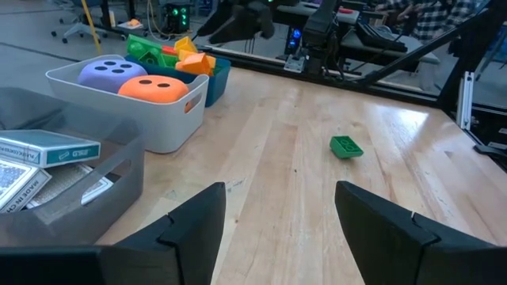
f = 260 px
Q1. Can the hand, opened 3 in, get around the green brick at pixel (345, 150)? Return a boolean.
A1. True

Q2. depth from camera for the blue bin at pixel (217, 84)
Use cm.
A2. 50 cm.

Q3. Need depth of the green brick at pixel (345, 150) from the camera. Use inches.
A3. 16 in.

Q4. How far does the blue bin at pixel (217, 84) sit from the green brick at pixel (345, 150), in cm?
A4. 27 cm.

